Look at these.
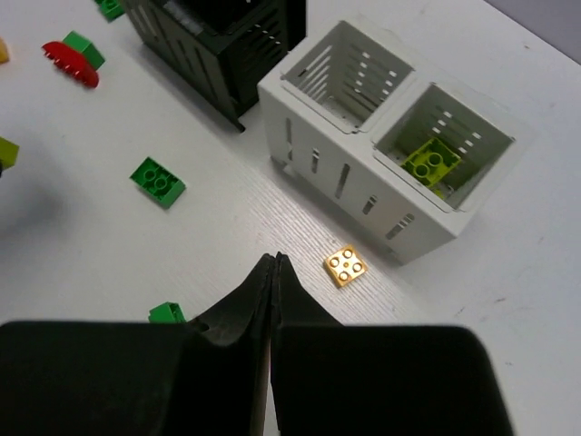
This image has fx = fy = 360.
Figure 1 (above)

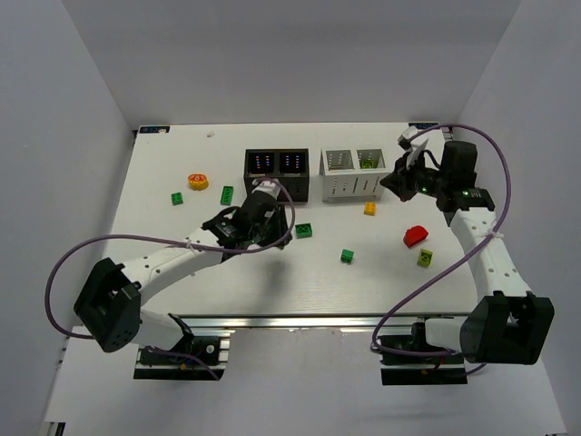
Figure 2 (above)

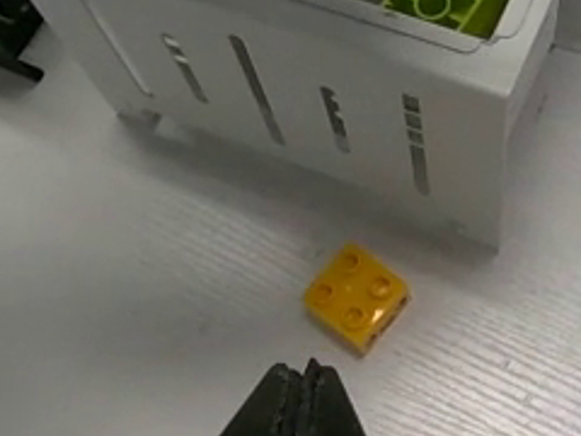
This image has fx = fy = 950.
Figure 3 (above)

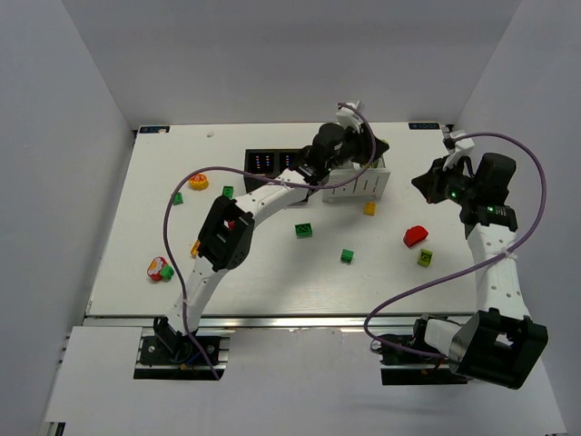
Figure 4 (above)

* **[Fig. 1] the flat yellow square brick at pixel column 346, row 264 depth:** 351 mm
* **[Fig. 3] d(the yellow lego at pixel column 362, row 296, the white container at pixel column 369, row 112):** 84 mm
